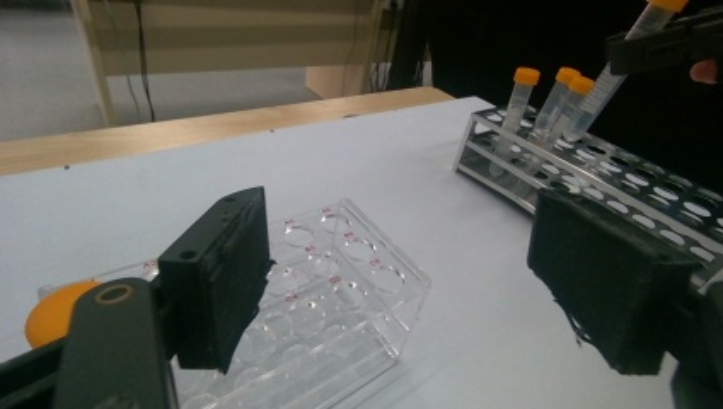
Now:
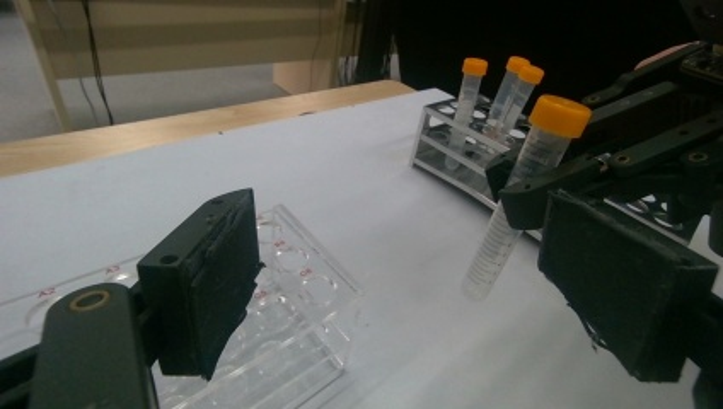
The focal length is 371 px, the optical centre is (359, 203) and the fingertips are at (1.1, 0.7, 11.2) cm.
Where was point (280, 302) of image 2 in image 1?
[351, 288]
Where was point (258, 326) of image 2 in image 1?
[320, 313]
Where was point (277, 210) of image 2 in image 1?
[343, 203]
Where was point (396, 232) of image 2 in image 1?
[442, 233]
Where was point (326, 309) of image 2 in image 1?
[395, 297]
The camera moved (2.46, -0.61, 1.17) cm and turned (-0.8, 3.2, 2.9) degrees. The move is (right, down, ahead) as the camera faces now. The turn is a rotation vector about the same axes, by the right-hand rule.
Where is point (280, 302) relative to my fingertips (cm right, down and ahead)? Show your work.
In image 1: (351, 288)
Lens distortion: small
Corrected for the turn = (351, 288) rotated by (0.8, -3.2, -2.9) degrees = (334, 284)
Disparity in x = 334 - 280 = 54 px
Pixels from centre = 334 - 359 = -25 px
Depth = (focal length × move right - pixels from centre × move ahead) / disparity = (371 × 2.46 - (-25) × 1.17) / 54 = (912.66 - (-29.25)) / 54 = 941.91 / 54 = 17.4 cm
Right of the camera = (x - centre x) × depth / focal length = (280 - 359) × 17.4 / 371 = -3.7 cm
Down from the camera = (y - centre y) × depth / focal length = (302 - 203) × 17.4 / 371 = 4.6 cm
Offset = (right, down, depth) - fingertips = (-3.7, 4.6, 17.4) - (1.1, 0.7, 11.2) = (-4.8, 3.9, 6.2) cm
Would closing now pinch that exact spot? no
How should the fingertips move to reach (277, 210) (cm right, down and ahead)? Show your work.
In image 1: (343, 203)
Lens distortion: small
Corrected for the turn = (343, 203) rotated by (0.8, -3.2, -2.9) degrees = (322, 199)
Disparity in x = 322 - 277 = 45 px
Pixels from centre = 322 - 359 = -37 px
Depth = (focal length × move right - pixels from centre × move ahead) / disparity = (371 × 2.46 - (-37) × 1.17) / 45 = (912.66 - (-43.29)) / 45 = 955.95 / 45 = 21.2 cm
Right of the camera = (x - centre x) × depth / focal length = (277 - 359) × 21.2 / 371 = -4.7 cm
Down from the camera = (y - centre y) × depth / focal length = (210 - 203) × 21.2 / 371 = 0.4 cm
Offset = (right, down, depth) - fingertips = (-4.7, 0.4, 21.2) - (1.1, 0.7, 11.2) = (-5.8, -0.3, 10.0) cm
Would closing now pinch that exact spot? no
